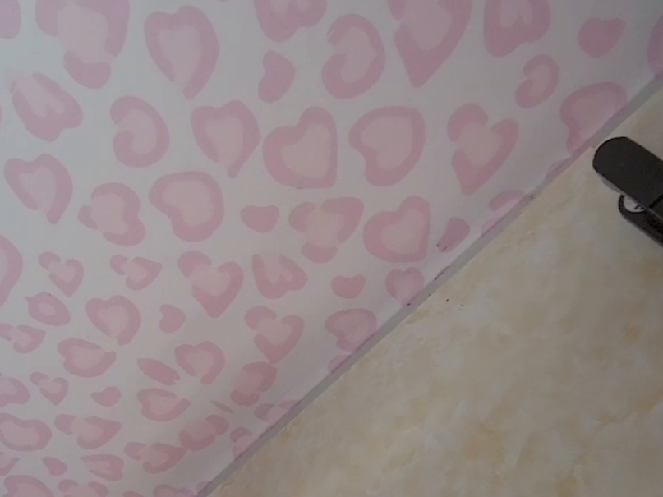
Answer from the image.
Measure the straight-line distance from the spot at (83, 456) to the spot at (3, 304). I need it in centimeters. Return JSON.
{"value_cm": 24.5}
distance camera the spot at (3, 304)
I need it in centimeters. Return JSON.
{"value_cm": 56.6}
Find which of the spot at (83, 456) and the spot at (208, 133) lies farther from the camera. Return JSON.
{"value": "spot at (83, 456)"}
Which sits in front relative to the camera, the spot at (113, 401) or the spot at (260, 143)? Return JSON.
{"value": "spot at (260, 143)"}
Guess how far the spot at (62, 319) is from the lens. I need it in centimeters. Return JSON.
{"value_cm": 58.4}
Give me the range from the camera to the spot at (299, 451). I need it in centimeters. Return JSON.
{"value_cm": 60.6}
